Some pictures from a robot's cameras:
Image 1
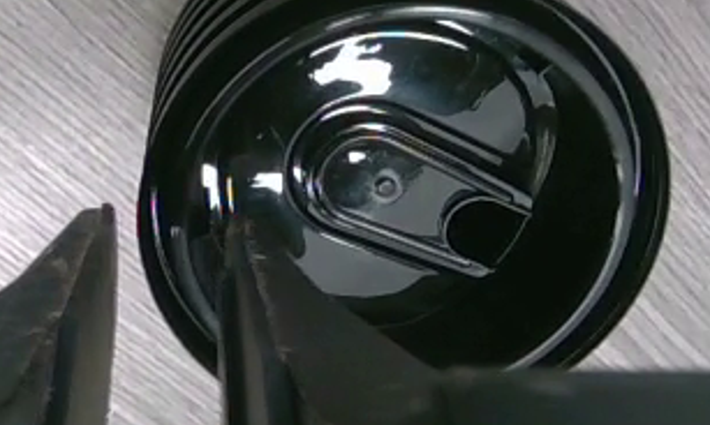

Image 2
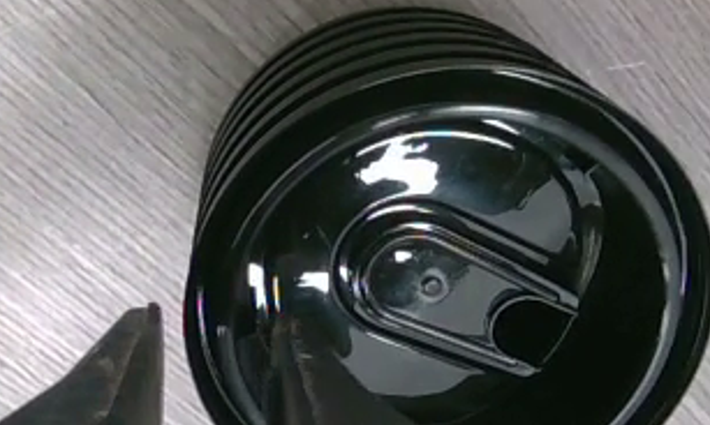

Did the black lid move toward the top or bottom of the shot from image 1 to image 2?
bottom
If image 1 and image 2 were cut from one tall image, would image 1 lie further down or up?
down
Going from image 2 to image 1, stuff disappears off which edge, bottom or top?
top
